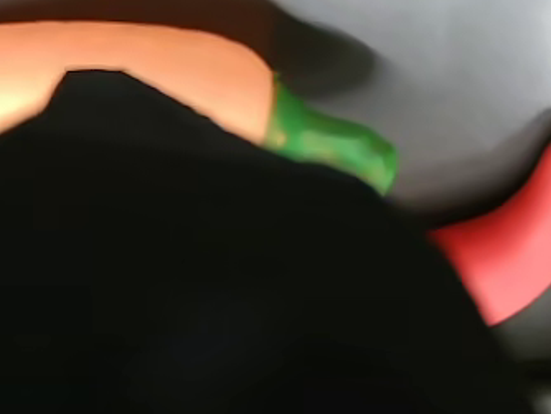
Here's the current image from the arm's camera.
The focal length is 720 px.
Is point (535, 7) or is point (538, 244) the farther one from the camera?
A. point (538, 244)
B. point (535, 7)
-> A.
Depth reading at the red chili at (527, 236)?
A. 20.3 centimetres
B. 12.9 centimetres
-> A.
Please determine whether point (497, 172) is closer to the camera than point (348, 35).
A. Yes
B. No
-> B.
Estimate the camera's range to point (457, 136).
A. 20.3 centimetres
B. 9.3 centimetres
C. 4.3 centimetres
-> A.
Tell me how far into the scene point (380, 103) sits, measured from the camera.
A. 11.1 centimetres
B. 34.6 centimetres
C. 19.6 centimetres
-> C.
